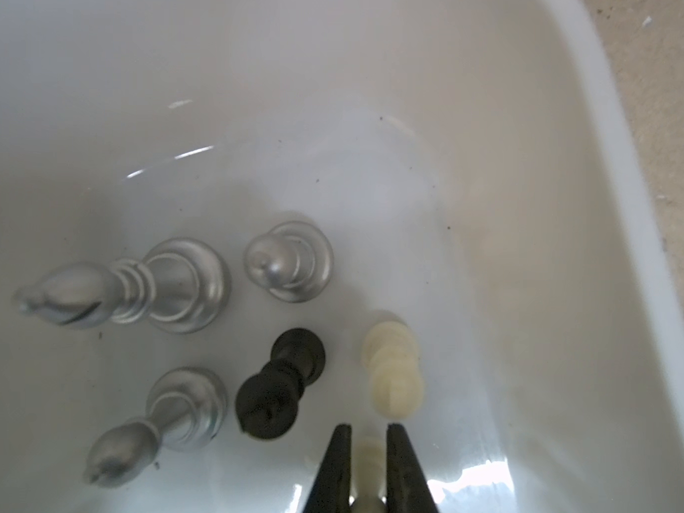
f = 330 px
| the surface at (499, 368) observed depth | 10.8cm |
| the surface at (356, 167) z distance from camera | 11.7cm |
| the surface at (152, 240) z-depth | 12.5cm |
| depth to the surface at (477, 478) | 11.0cm |
| the surface at (356, 167) distance from the surface at (152, 240) | 7.6cm |
| lens-to-surface at (236, 358) distance | 12.1cm |
